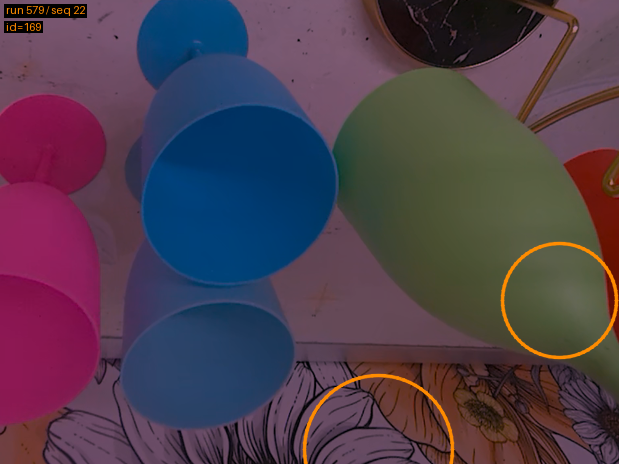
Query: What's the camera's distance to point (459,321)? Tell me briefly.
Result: Point (459,321) sits about 20.7 centimeters away.
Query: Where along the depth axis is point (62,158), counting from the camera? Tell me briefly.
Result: It's roughly 35.7 centimeters from the lens.
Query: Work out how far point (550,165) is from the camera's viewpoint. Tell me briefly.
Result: Depth: 20.4 centimeters.
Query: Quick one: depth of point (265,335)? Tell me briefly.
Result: About 30.1 centimeters.
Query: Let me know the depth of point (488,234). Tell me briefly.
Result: I'd say 18.9 centimeters.
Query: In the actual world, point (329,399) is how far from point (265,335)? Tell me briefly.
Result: Approximately 28.7 centimeters.
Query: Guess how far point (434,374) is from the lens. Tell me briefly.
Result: About 64.9 centimeters.
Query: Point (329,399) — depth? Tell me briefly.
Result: 56.8 centimeters or so.
